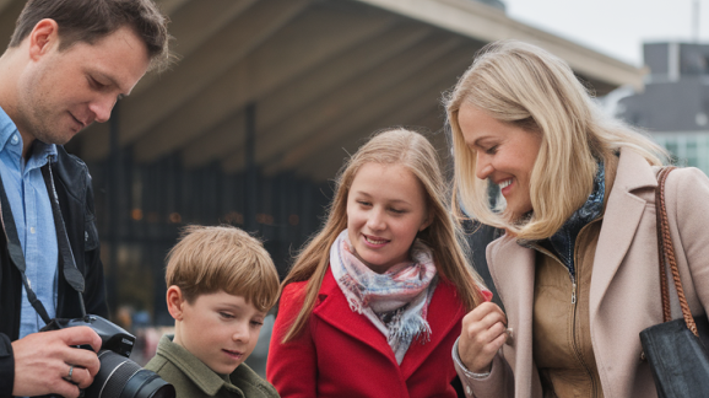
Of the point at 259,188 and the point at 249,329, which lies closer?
the point at 249,329

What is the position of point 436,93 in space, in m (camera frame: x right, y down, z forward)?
(2.92, -3.76, 41.79)

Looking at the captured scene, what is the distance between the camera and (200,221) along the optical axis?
40.4m

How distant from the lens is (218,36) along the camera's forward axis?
33580 mm

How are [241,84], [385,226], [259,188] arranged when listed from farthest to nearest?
[259,188] → [241,84] → [385,226]

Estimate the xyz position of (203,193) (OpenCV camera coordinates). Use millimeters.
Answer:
(-5503, -203, 41561)

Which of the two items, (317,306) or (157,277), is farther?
(157,277)

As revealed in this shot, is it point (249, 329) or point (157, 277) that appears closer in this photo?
point (249, 329)

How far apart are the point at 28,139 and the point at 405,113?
40.4 meters

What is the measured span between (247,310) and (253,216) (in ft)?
117

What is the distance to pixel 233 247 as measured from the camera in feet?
8.98

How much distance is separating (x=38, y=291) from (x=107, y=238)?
36021 millimetres

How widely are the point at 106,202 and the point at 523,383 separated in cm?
3448

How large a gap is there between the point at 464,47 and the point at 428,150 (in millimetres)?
36727

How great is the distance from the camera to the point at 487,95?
107 inches

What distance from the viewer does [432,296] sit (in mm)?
3130

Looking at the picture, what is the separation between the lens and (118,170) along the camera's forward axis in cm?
3456

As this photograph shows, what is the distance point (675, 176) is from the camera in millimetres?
2595

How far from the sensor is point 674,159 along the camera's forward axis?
2.99 meters

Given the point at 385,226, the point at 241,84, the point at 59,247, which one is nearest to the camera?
the point at 59,247

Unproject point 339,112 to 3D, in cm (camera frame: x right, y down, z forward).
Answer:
(-55, -301, 4024)

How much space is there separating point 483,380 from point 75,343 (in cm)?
114

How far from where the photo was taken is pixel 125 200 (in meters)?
38.4
